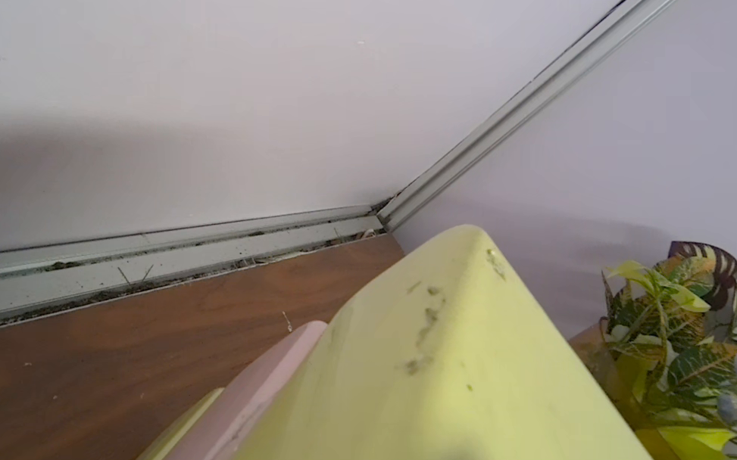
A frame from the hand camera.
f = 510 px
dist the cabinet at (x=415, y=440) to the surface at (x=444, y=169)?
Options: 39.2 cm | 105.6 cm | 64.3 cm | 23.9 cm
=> 64.3 cm
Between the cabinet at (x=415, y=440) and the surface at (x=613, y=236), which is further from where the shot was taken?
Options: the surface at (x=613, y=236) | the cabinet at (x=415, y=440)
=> the surface at (x=613, y=236)
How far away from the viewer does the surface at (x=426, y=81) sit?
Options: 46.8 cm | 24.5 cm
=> 46.8 cm
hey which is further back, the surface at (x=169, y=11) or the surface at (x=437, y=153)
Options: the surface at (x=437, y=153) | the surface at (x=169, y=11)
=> the surface at (x=437, y=153)
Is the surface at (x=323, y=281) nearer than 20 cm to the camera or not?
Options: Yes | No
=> No
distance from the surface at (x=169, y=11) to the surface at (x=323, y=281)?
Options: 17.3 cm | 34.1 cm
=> 34.1 cm
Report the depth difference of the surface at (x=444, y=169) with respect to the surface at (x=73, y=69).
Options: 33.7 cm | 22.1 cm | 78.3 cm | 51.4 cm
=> 51.4 cm
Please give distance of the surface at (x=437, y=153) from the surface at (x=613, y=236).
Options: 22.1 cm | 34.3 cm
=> 22.1 cm
